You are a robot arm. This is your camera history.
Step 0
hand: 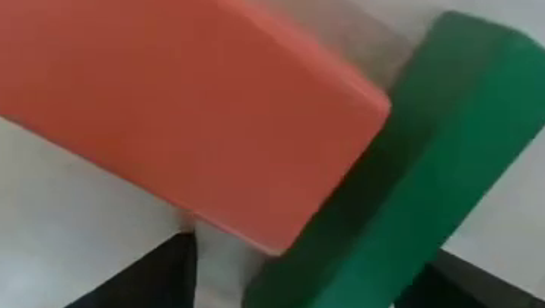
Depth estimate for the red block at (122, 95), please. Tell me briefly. 0.062 m or so.
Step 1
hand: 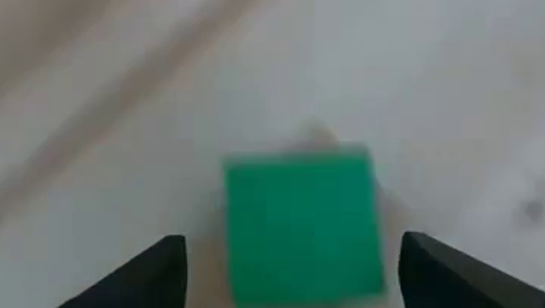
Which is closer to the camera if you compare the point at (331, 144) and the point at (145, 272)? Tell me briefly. The point at (145, 272) is nearer.
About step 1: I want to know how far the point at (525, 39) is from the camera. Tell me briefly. Around 0.140 m.
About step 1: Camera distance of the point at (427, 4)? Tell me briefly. The depth is 0.140 m.
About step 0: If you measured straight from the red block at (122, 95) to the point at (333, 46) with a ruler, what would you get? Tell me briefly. 0.044 m or so.
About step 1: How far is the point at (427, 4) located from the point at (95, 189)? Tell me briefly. The distance is about 0.103 m.
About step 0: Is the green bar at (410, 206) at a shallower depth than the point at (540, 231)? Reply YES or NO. YES.
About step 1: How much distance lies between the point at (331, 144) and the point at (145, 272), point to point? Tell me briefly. Just about 0.065 m.
